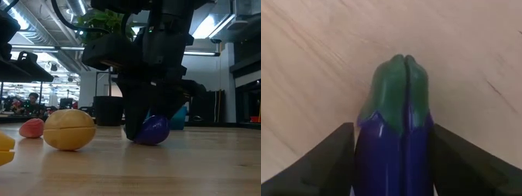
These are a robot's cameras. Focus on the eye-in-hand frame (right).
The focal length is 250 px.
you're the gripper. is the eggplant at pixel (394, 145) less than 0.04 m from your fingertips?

Yes

